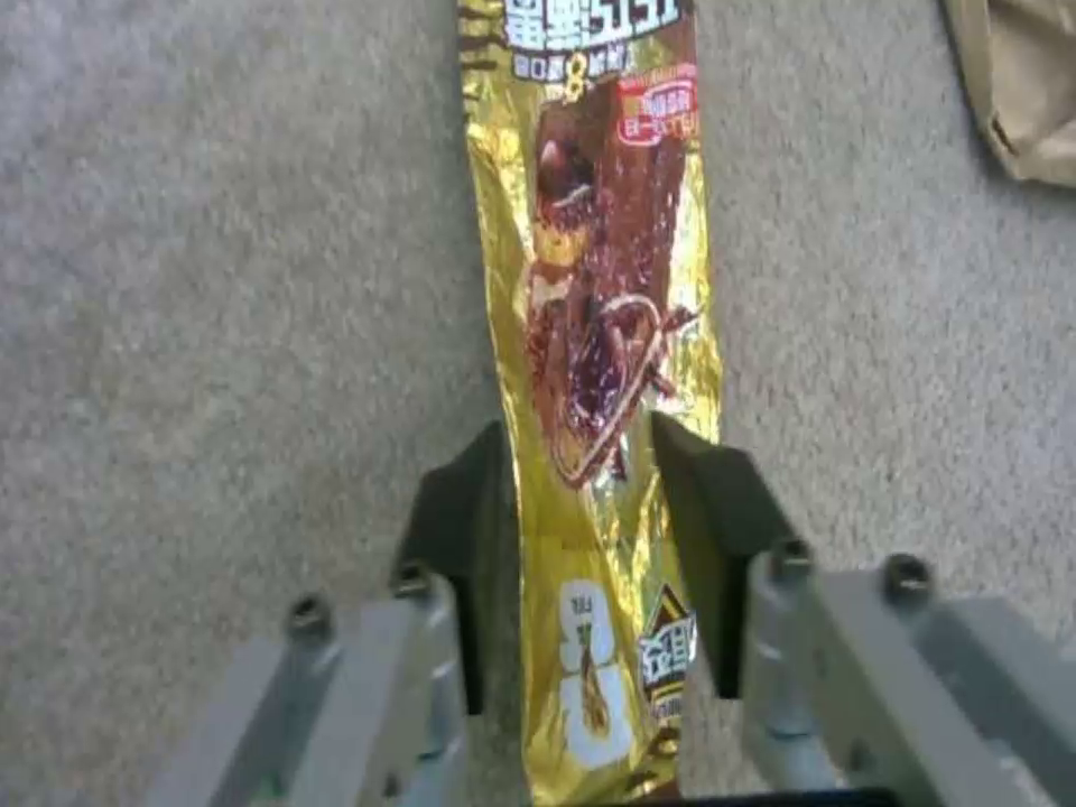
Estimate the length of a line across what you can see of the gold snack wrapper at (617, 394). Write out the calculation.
Physical size ≈ 6.1 cm
Endpoints: (502, 404), (720, 387)
Size in pixels = √((720 − 502)² + (404 − 387)²) = 219 px
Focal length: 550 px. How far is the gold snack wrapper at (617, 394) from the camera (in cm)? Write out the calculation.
Depth = focal length × physical size / size in pixels = 550 × 6.1 / 219 = 15.3 cm
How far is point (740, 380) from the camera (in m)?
0.170
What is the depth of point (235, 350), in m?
0.139
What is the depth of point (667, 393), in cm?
14.8
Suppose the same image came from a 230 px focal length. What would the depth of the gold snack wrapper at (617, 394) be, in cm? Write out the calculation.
Depth = focal length × physical size / size in pixels = 230 × 6.1 / 219 = 6.4 cm
